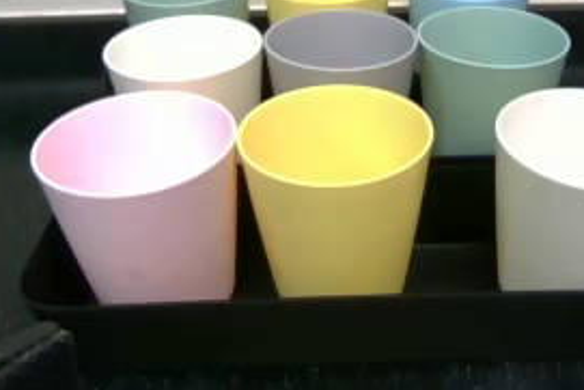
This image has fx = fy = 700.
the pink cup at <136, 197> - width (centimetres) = 7
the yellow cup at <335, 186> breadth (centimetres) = 7
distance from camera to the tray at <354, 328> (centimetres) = 27
